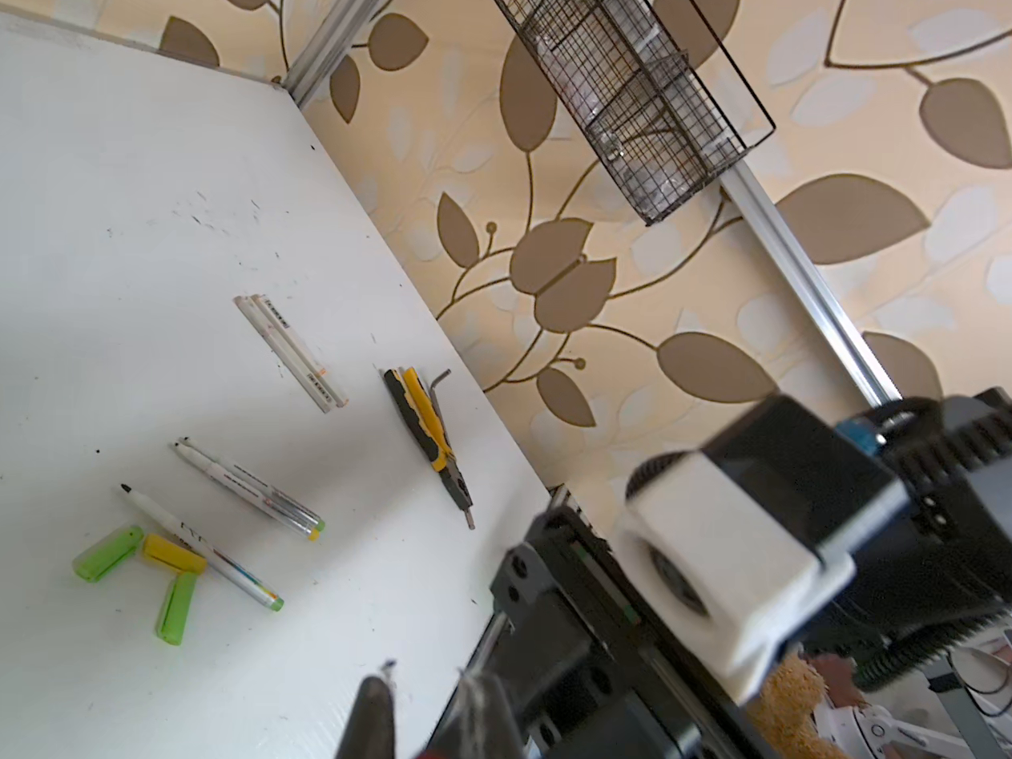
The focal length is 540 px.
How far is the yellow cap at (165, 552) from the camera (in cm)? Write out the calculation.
Actual span ≈ 4.2 cm
Opposite edges: (143, 542), (204, 570)
Apparent span = sqrt((204 - 143)^2 + (570 - 542)^2) = 67 px
Distance from the camera = focal length * actual span / apparent span = 540 * 4.2 / 67 = 33.9 cm
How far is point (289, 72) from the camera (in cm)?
82.8
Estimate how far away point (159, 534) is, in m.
0.361
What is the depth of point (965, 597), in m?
0.152
